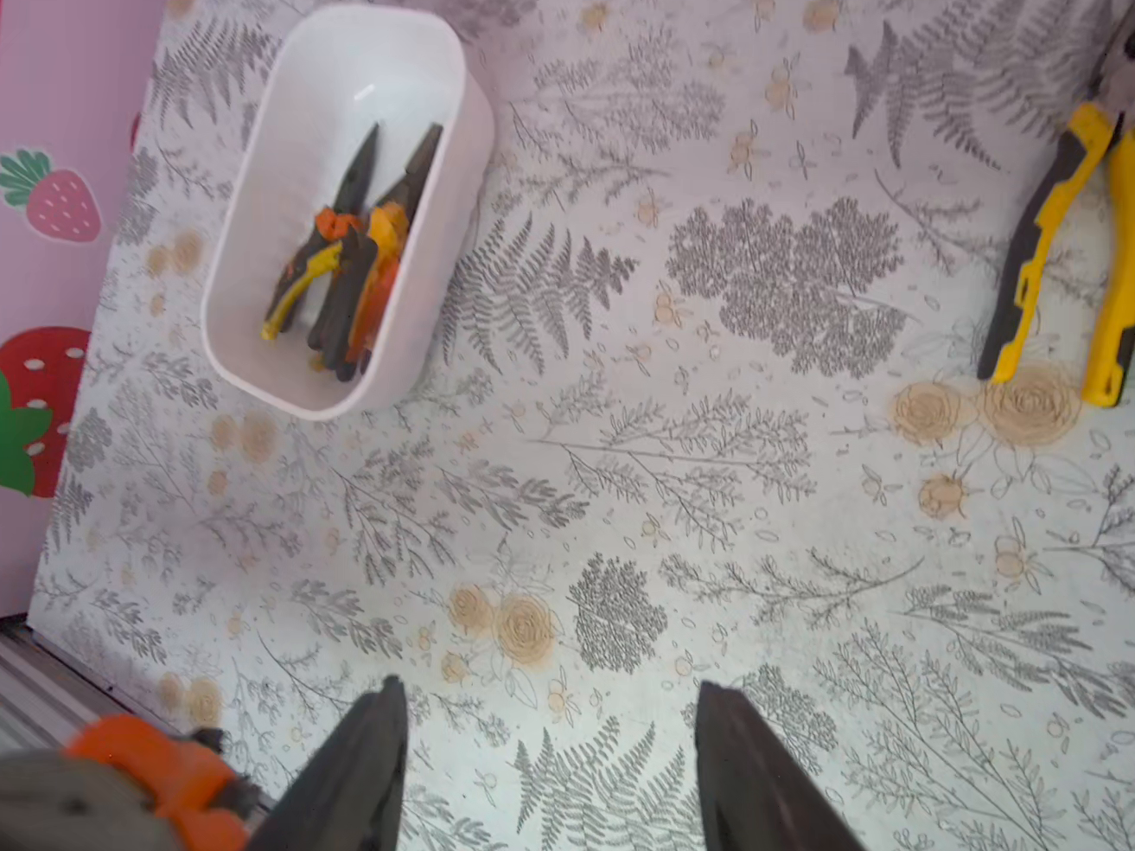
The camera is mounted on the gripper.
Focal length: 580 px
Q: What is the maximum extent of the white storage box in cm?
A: approx. 26.2 centimetres
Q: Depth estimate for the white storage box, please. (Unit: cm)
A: approx. 43.2 centimetres
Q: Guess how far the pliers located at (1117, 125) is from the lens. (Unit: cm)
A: approx. 26.0 centimetres
